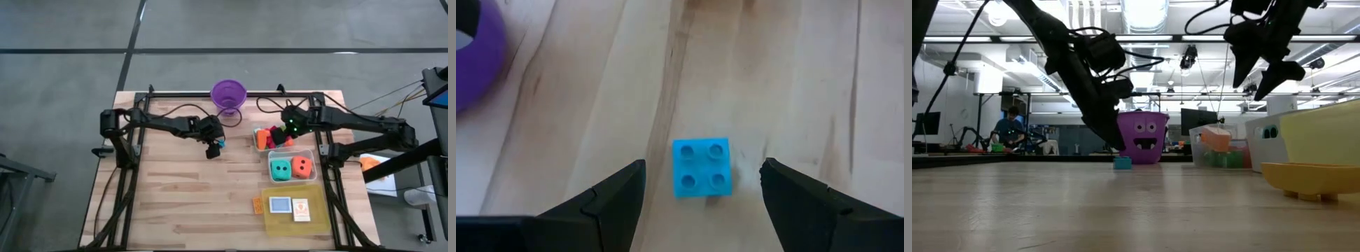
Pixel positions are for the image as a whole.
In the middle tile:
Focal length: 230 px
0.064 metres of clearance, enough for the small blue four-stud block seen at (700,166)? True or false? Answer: true
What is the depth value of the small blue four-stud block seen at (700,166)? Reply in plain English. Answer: From the lens, the small blue four-stud block seen at (700,166) is about 0.126 metres away.
